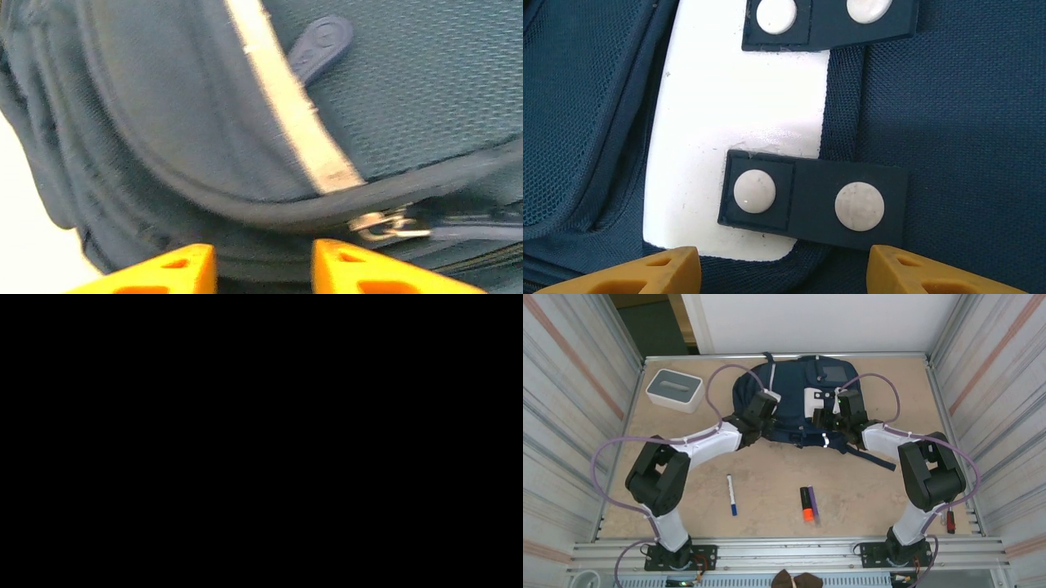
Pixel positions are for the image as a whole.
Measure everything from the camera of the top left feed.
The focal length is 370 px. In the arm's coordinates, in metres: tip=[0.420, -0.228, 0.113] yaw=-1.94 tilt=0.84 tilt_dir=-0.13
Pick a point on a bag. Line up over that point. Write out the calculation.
Bag: pixel (149, 88)
Going straight down, the gripper lands at: (267, 258)
Error right in the image ≈ -0.031 m
Error up in the image ≈ 0.046 m
Image right, in the arm's axes = (cos(yaw), sin(yaw)) = (cos(-1.94), sin(-1.94)) = (-0.361, -0.933)
Image up, in the arm's axes = (-sin(yaw), cos(yaw)) = (0.933, -0.361)
Move = error right * image right + error up * image up = -0.031 * (-0.361, -0.933) + 0.046 * (0.933, -0.361) = (0.054, 0.012) m
Target = tip + move = (0.420, -0.228) + (0.054, 0.012) = (0.474, -0.216) m
Distance to move = sqrt(0.054^2 + 0.012^2) = 0.055 m
Lined up to begin with (within 0.02 m)? 0.055 >= 0.02, so no
